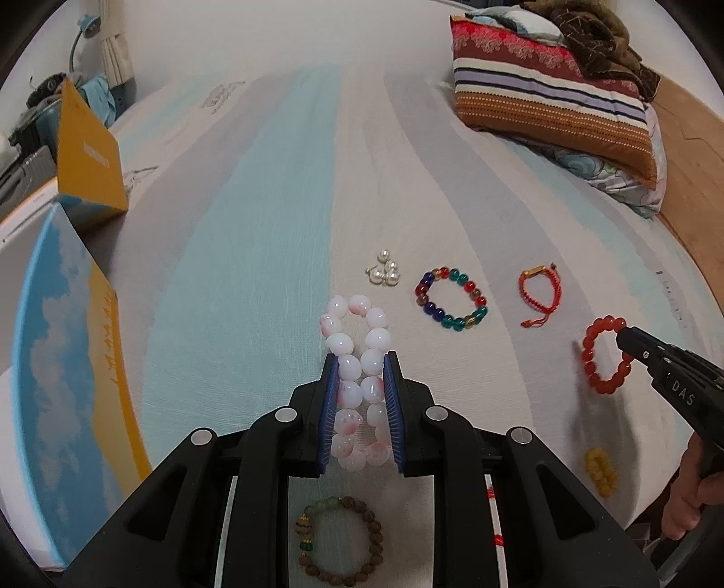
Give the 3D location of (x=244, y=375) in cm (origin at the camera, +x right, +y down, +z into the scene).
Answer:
(-8.0, 5.4, 17.5)

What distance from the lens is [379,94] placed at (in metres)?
0.663

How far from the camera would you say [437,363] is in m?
0.195

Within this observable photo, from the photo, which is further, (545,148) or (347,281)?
(545,148)

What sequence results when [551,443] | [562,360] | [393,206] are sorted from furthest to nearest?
[393,206] > [562,360] > [551,443]

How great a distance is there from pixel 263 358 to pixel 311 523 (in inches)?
4.60

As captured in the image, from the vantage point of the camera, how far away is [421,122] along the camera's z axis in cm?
56.2

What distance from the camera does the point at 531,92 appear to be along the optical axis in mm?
480

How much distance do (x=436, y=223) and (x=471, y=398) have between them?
0.195 m

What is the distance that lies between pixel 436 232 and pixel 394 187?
100mm

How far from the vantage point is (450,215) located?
31.2cm

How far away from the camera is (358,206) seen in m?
0.302

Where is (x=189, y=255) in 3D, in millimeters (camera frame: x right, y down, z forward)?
(-168, -41, 235)

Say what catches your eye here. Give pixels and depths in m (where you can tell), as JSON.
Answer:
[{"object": "brown wooden bead bracelet", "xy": [342, 541]}, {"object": "multicoloured bead bracelet", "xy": [450, 299]}, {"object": "wooden floor", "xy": [693, 190]}, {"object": "pink-and-white bead bracelet", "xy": [355, 344]}, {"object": "striped pillow", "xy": [548, 95], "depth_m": 0.462}, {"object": "yellow box", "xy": [88, 149]}]

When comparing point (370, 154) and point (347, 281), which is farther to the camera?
point (370, 154)

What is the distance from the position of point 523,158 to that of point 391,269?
0.575 m

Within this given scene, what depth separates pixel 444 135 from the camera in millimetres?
528

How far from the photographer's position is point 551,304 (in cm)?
24.1
